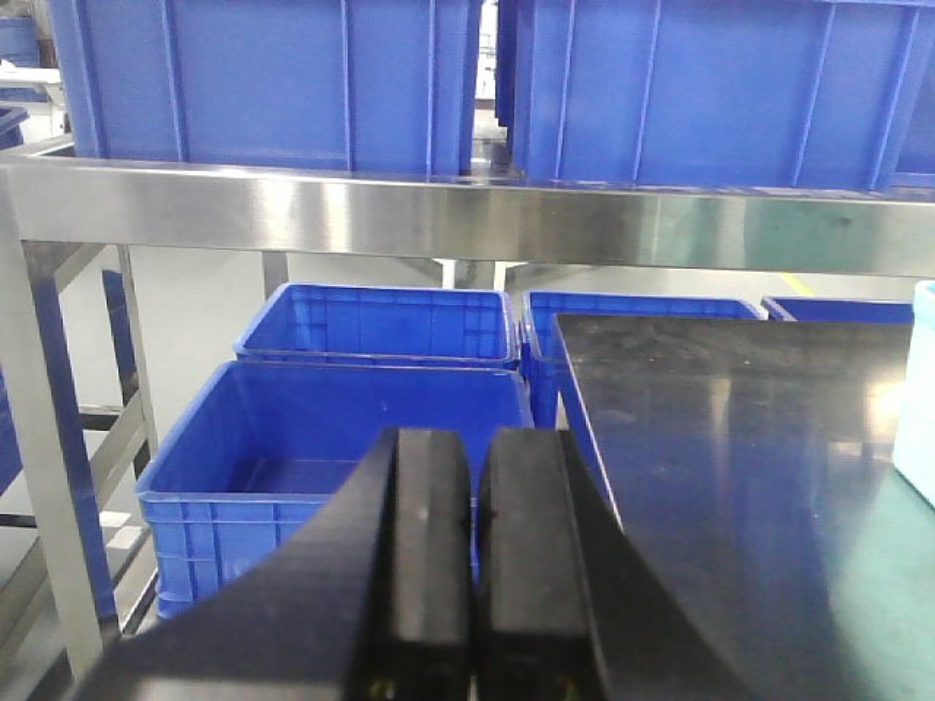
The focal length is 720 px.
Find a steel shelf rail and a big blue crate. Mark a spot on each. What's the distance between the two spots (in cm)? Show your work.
Steel shelf rail: at (66, 205), depth: about 54.5 cm
Big blue crate: at (319, 83), depth: about 56.8 cm
Difference in the image plane: about 20.9 cm
Depth difference = 56.8 - 54.5 = 2.3 cm
Straight-line distance = sqrt(difference in the image plane^2 + depth difference^2) = sqrt(20.9^2 + 2.3^2) = 21.0 cm
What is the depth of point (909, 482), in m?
0.39
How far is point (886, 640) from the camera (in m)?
0.29
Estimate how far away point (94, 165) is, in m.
0.55
